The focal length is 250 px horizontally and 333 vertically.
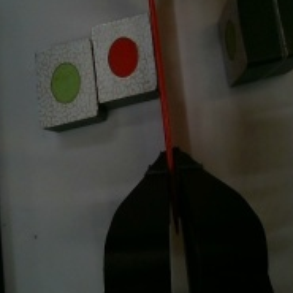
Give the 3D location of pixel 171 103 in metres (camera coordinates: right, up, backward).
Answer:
(0.017, 0.021, -0.160)

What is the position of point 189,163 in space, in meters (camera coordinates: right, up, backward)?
(0.021, -0.006, -0.118)

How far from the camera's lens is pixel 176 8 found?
0.162 meters

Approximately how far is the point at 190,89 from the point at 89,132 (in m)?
0.070

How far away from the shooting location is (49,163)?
16.6 cm

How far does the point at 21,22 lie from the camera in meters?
0.168

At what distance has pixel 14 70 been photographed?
0.547 feet

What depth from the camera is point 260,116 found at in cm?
15.3

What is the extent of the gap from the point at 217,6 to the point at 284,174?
0.094m

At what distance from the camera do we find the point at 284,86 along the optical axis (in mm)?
152

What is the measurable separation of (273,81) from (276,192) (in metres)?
0.054

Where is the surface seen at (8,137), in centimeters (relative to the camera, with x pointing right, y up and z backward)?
(-9.0, 0.5, -16.7)

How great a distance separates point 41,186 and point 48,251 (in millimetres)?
31

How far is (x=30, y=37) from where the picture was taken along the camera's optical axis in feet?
0.547

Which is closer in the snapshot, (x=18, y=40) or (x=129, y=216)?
(x=129, y=216)

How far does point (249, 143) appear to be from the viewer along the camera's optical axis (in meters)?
0.154

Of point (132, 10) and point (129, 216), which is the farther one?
point (132, 10)

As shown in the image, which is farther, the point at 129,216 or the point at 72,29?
the point at 72,29

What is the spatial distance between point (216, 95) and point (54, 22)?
114mm

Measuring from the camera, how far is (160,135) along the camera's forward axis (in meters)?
0.160
